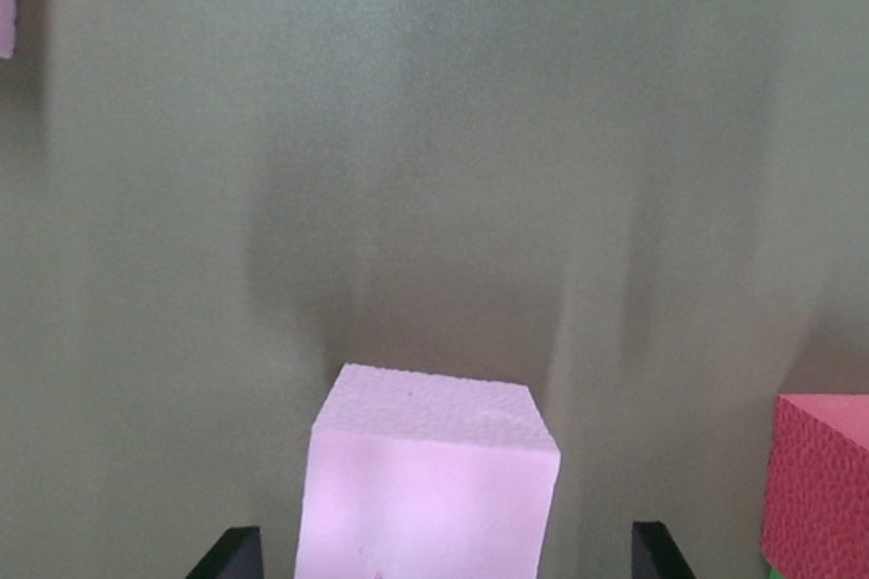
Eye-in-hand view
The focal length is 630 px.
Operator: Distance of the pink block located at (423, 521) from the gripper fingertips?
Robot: 1.2 inches
